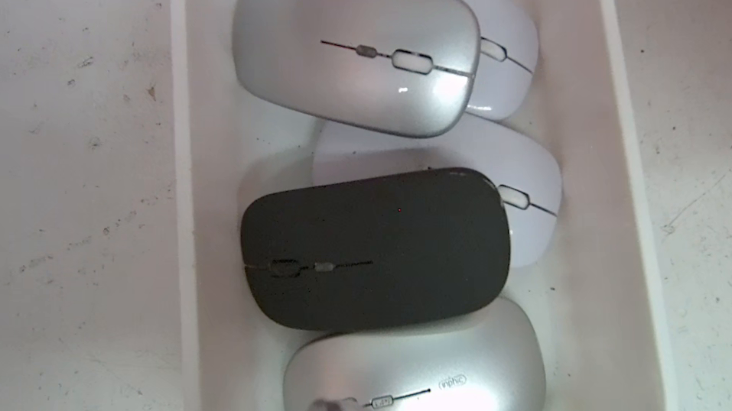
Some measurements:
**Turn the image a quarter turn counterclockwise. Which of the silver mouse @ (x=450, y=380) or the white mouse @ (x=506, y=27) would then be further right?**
the silver mouse

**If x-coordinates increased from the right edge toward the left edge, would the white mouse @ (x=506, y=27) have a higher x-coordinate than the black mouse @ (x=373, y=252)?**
no

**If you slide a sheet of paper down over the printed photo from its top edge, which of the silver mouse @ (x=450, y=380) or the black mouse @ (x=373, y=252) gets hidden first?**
the black mouse

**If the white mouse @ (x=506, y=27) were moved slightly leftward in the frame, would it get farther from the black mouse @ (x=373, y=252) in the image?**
no

